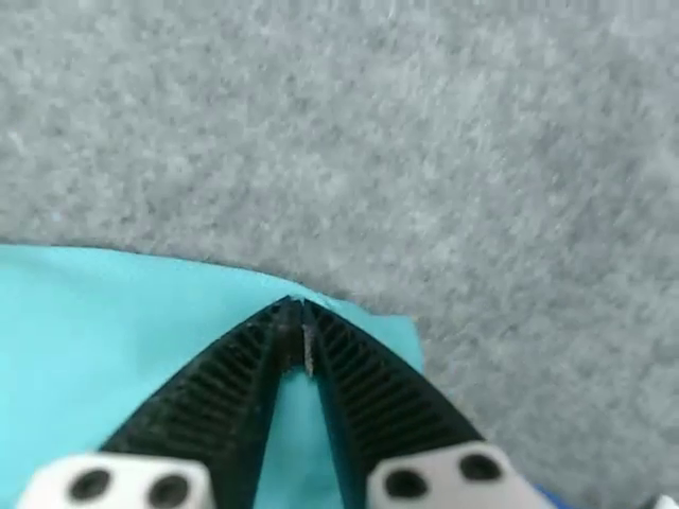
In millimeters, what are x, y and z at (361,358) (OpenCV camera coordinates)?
(6, 24, 107)

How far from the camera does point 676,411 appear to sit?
0.151 metres

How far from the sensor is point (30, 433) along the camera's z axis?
11.7 centimetres

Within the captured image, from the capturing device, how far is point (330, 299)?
5.00 inches

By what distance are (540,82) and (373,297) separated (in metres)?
0.073

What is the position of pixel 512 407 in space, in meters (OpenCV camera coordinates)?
(0.052, 0.046, 0.141)

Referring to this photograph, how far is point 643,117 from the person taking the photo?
0.136 meters

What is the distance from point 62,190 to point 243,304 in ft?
0.166

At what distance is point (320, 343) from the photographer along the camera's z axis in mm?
113

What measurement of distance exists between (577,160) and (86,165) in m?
0.127

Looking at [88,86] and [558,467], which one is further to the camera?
[558,467]

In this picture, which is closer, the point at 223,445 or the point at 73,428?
the point at 223,445

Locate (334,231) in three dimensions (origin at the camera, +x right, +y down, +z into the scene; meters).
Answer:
(0.000, -0.004, 0.125)

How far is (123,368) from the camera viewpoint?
0.380 ft

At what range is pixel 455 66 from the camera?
12.5 cm

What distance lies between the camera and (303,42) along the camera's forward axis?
0.117 meters

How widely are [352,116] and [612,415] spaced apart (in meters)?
0.119

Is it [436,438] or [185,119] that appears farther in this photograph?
[185,119]

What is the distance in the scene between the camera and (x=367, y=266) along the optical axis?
12.8 cm

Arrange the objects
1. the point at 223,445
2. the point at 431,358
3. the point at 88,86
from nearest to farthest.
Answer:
the point at 223,445 < the point at 88,86 < the point at 431,358

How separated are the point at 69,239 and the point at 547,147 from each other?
12.5 cm

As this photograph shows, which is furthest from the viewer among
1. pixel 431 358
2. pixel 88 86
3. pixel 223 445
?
pixel 431 358

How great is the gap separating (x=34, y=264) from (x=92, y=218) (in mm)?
17
